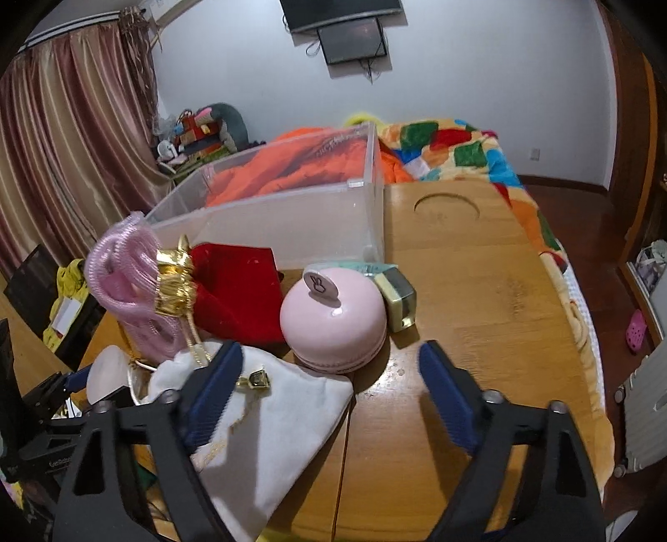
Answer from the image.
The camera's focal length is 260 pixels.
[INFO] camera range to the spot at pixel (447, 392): 78 mm
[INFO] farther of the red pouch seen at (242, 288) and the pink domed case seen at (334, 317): the red pouch
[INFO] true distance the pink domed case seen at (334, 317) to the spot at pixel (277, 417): 58 mm
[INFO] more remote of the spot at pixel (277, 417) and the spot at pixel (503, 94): the spot at pixel (503, 94)
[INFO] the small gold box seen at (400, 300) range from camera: 139 mm
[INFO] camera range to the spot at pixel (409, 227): 231 mm
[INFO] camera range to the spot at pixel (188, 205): 301 mm
